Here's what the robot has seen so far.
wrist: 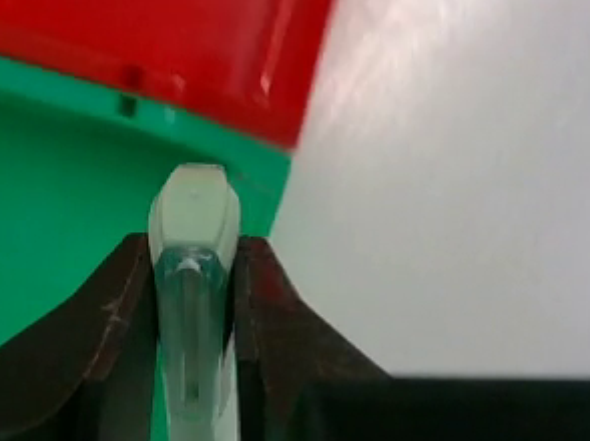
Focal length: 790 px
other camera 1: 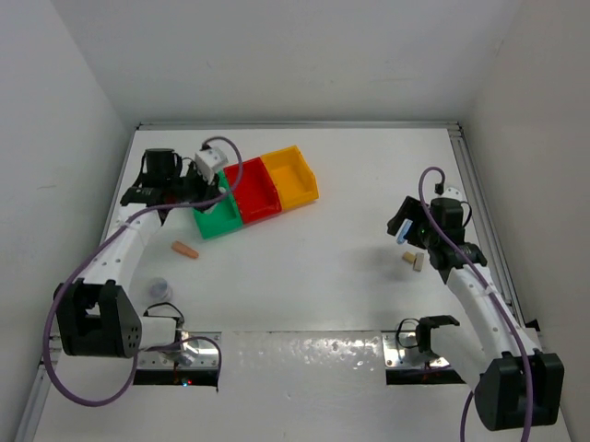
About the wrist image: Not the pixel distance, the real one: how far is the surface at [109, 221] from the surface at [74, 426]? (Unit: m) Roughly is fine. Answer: Roughly 0.26 metres in a straight line.
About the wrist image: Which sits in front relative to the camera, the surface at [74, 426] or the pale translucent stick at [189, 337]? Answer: The surface at [74, 426], by the look of it.
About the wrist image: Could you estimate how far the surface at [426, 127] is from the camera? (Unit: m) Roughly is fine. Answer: It's roughly 0.33 metres from the lens.
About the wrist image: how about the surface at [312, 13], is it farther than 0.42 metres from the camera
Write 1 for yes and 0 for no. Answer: 0
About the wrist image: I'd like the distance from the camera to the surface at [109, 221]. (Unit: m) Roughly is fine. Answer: That's 0.32 metres.
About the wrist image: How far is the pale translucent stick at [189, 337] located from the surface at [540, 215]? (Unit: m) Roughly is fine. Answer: Approximately 0.22 metres.
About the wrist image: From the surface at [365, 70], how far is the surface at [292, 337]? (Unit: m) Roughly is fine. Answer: Around 0.24 metres.
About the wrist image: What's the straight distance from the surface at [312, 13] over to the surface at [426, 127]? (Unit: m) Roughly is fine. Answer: ~0.07 metres
